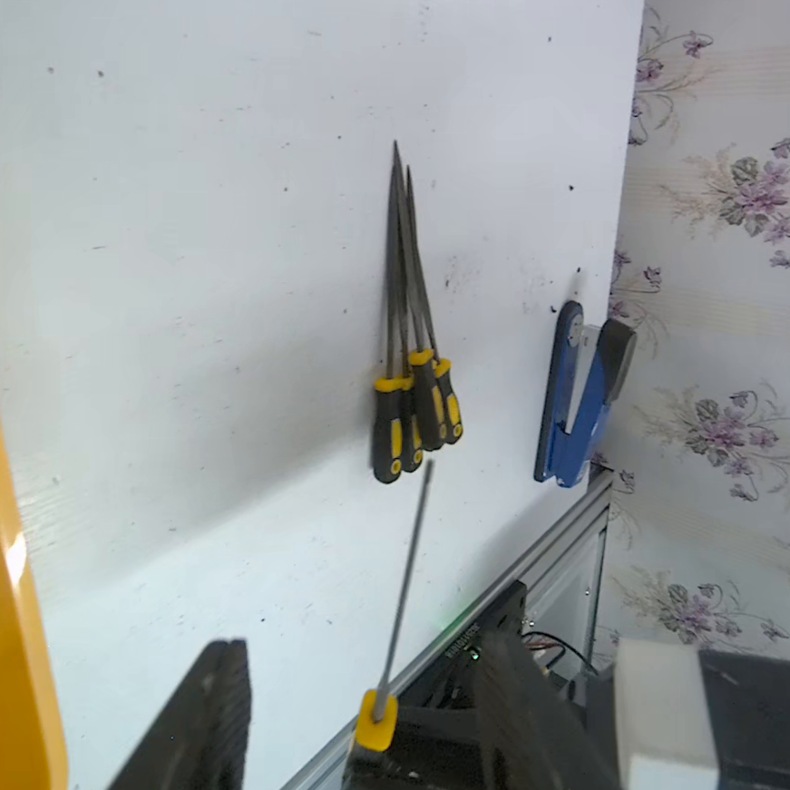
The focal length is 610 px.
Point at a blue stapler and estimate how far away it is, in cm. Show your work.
Location: (589, 357)
Opposite edges: (562, 486), (596, 332)
Size in the image = √((596 − 562)² + (486 − 332)²) = 158 px
Physical size ≈ 13.5 cm
Depth = focal length × physical size / size in the image = 610 × 13.5 / 158 = 52.1 cm
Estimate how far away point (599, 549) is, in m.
0.758
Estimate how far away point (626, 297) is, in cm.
69.3
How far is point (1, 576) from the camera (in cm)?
16.8
